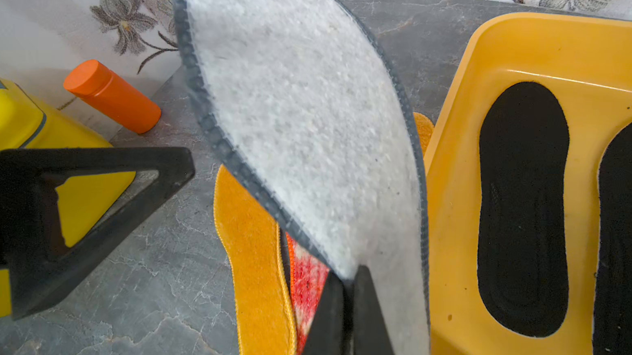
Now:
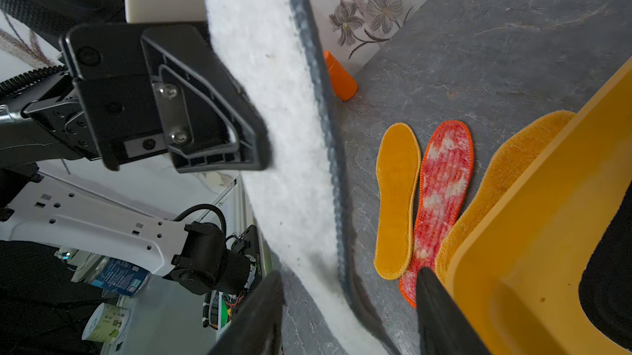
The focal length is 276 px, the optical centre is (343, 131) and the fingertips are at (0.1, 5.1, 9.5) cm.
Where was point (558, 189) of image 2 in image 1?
[436, 193]
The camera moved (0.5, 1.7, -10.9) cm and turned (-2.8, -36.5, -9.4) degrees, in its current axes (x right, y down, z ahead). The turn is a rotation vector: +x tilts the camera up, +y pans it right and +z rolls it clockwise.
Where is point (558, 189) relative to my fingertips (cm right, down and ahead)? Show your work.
In image 1: (436, 193)
Lens distortion: small
Without the rotation = (436, 193) rotated by (2.8, 36.5, 9.4) degrees = (709, 256)
Shift in x = 709 − 558 = 151 px
Pixels from centre = 709 − 343 = 366 px
Depth = (focal length × move right − pixels from centre × move ahead) ÷ shift = (276 × 0.5 − 366 × (-10.9)) ÷ 151 = (138 − (-3989.4)) ÷ 151 = 4127.4 ÷ 151 = 27.3 cm
Right of the camera ≈ 21.2 cm
Down from the camera ≈ 5.4 cm
From the fingertips = (right, down, depth) − fingertips = (21.2, 5.4, 27.3) − (0.1, 5.1, 9.5) = (21.1, 0.3, 17.8) cm
Between the fingers? no
